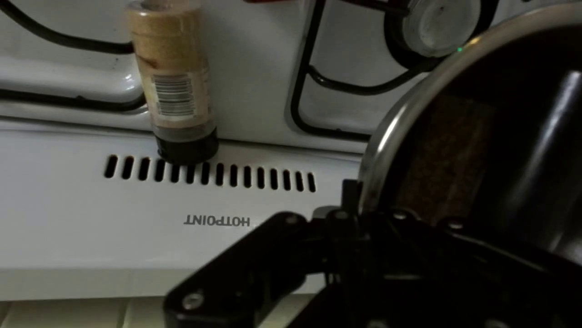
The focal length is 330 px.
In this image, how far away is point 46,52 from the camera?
0.24 m

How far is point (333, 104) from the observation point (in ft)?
0.97

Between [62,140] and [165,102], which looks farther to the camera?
[62,140]

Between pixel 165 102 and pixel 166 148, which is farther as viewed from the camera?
pixel 166 148

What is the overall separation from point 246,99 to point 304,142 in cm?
6.8

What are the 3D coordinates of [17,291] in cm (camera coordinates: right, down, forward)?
(-16.4, 7.5, 19.8)

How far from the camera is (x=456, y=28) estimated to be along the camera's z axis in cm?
27.7

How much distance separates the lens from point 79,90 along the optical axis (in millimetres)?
251

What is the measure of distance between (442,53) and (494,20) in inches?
1.94

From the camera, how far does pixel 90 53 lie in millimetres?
246

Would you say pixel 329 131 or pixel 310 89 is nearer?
pixel 310 89

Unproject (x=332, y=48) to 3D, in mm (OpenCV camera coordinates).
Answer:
(32, -97, 277)

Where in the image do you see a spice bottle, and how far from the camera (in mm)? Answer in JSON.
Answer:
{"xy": [175, 82], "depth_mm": 203}

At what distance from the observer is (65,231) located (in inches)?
8.09

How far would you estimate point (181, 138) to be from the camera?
228 millimetres

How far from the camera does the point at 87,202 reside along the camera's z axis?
0.22 m

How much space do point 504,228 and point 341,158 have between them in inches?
6.21

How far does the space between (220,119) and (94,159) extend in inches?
3.79

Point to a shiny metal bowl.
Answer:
[395, 120]
